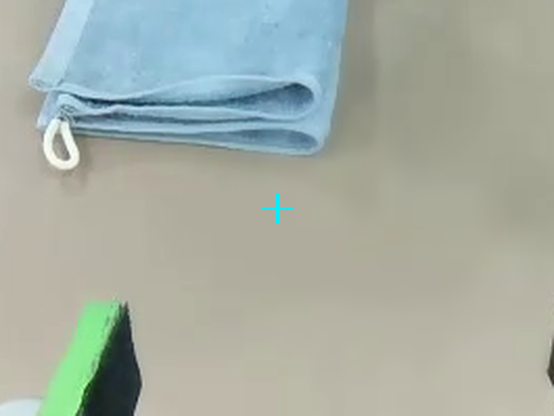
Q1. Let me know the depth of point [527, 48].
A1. 0.487 meters

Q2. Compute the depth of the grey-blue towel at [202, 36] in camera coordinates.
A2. 0.476 meters

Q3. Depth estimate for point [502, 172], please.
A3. 0.432 meters

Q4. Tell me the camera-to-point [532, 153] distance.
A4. 0.439 meters

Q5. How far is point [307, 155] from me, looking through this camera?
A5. 0.435 meters

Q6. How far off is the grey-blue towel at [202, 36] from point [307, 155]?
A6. 0.111 meters

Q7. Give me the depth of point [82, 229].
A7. 0.403 meters

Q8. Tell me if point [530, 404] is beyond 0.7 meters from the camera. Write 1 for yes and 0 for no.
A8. 0

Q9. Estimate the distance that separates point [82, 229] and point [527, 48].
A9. 0.311 meters

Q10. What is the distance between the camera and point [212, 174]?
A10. 0.425 meters

